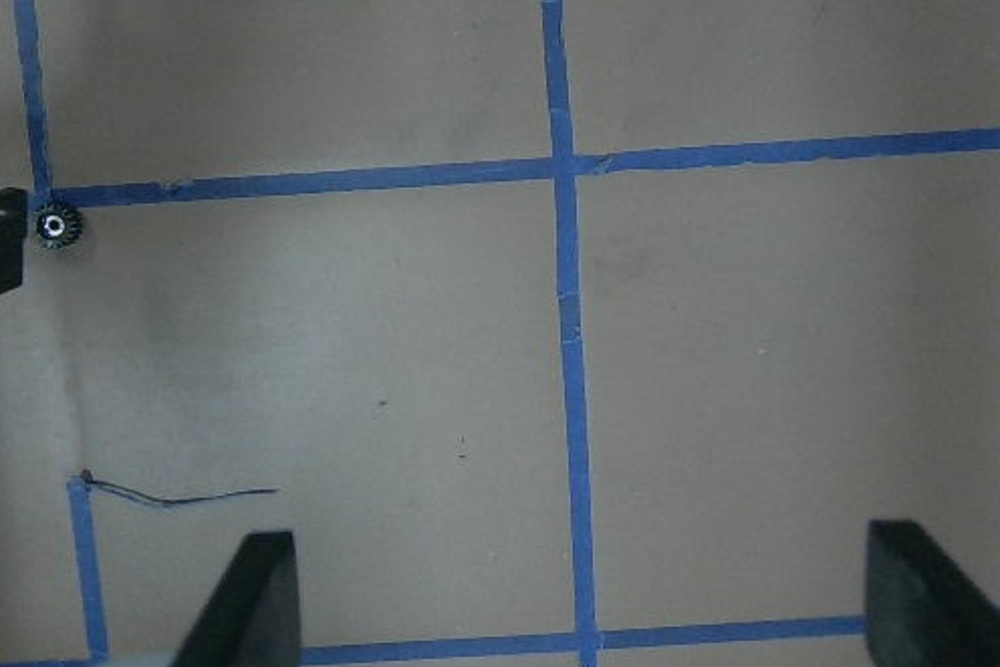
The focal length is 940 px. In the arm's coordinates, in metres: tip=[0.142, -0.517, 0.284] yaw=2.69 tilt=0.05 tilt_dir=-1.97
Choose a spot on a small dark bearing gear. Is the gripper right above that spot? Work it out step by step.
Small dark bearing gear: at (61, 224)
Where the gripper would land: (535, 295)
Error right in the image ≈ -0.222 m
Error up in the image ≈ 0.039 m
Image right, in the arm's axes = (cos(yaw), sin(yaw)) = (cos(2.69), sin(2.69)) = (-0.900, 0.436)
Image up, in the arm's axes = (-sin(yaw), cos(yaw)) = (-0.436, -0.900)
Move = error right * image right + error up * image up = -0.222 * (-0.900, 0.436) + 0.039 * (-0.436, -0.900) = (0.183, -0.132) m
Target = tip + move = (0.142, -0.517) + (0.183, -0.132) = (0.325, -0.649) m
Distance to move = sqrt(0.183^2 + (-0.132)^2) = 0.226 m
Lined up (within 0.02 m)? 0.226 >= 0.02, so no
